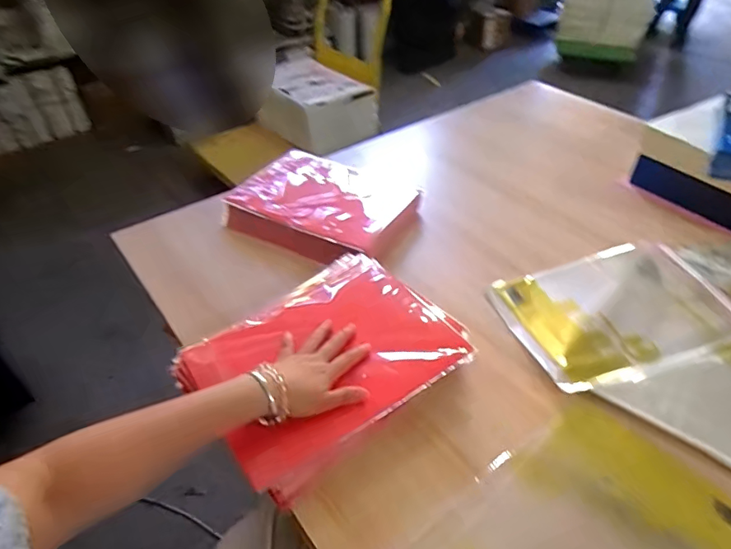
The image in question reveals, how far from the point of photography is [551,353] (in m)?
0.651

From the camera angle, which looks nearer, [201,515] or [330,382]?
[330,382]

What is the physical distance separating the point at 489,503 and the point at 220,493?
0.988 m

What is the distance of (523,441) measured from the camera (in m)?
0.564

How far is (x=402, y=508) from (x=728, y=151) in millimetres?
761

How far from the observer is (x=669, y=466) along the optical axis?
0.530m

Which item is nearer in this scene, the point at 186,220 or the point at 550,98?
the point at 186,220

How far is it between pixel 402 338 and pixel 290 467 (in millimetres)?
214

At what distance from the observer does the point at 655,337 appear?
2.239 ft

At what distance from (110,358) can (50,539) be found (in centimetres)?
163.9

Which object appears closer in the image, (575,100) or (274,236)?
(274,236)

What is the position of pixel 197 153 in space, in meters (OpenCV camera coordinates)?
(-0.769, -0.556, 2.276)

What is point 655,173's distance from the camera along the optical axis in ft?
2.989

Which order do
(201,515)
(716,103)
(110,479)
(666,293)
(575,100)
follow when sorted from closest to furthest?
(110,479) < (666,293) < (716,103) < (575,100) < (201,515)

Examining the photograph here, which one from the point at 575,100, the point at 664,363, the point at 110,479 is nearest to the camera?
the point at 110,479

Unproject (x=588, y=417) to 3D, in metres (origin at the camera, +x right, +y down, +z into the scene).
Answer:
(0.273, 0.174, 0.580)

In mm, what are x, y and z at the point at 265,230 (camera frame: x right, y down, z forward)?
(-173, -76, 853)

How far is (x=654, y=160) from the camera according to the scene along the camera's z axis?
3.020 ft

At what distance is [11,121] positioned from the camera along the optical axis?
2.169 metres

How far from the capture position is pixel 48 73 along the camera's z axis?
7.165ft

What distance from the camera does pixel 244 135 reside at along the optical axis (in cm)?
222.3

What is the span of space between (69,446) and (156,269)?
52.9 centimetres

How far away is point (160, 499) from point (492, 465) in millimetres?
1068
